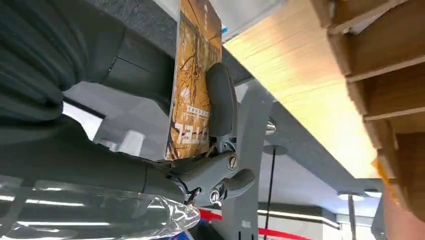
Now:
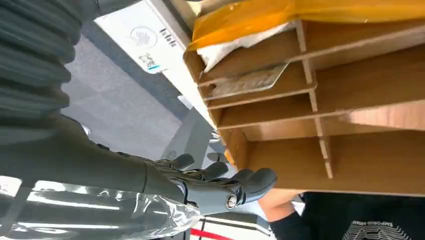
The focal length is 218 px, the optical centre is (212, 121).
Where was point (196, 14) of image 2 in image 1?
out of view
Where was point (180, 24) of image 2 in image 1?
out of view
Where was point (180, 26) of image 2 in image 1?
out of view
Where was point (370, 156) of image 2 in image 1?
out of view
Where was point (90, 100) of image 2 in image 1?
[142, 107]
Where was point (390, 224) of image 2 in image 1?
out of view
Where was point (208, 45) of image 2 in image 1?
out of view
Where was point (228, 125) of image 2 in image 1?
[397, 108]
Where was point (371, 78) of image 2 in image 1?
out of view
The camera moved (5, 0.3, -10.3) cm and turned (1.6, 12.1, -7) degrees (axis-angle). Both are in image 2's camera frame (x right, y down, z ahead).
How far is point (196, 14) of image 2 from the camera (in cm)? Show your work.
Match in image 1: out of view, so can't triangulate
Estimated depth ≈ 23.6 cm
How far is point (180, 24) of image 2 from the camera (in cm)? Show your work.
Match in image 1: out of view, so can't triangulate
Estimated depth ≈ 23.2 cm
